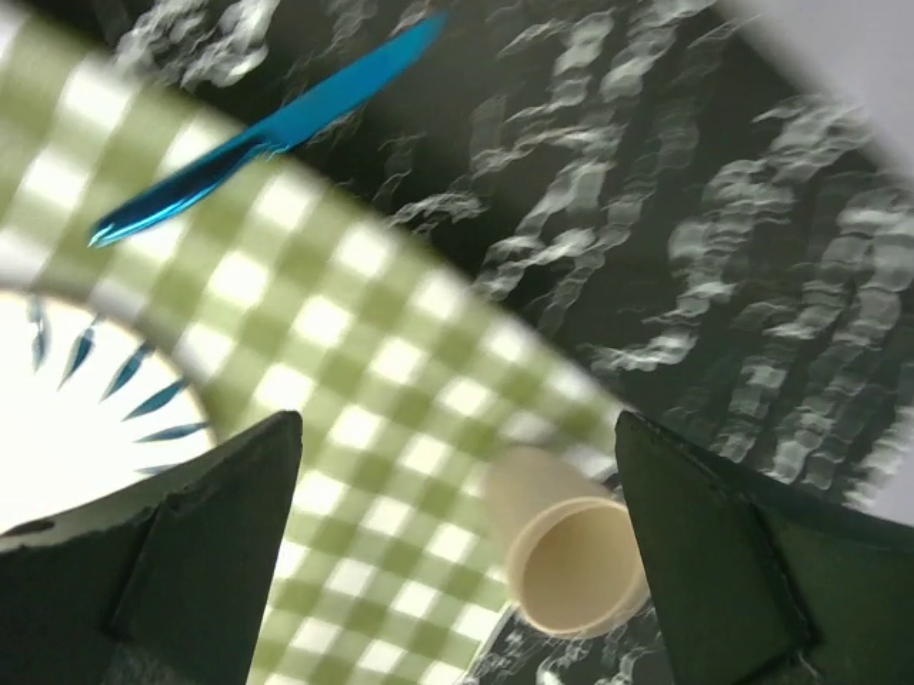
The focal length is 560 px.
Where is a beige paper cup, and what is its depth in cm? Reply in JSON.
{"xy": [586, 588], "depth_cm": 31.2}
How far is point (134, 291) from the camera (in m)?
0.301
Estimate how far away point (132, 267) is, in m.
0.298
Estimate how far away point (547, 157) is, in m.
0.345
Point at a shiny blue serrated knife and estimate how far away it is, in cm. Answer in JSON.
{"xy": [350, 86], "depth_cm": 31.0}
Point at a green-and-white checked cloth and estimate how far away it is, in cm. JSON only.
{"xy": [290, 303], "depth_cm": 31.5}
